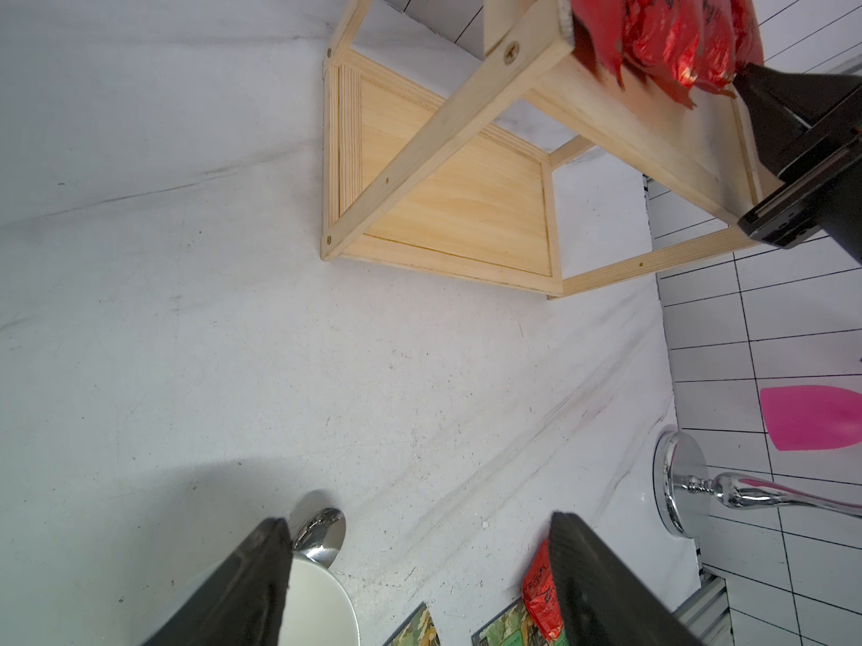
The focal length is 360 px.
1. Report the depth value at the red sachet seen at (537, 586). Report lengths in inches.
14.1 inches.
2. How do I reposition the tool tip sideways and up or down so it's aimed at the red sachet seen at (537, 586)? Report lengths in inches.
4.9 inches to the right, 11.4 inches down.
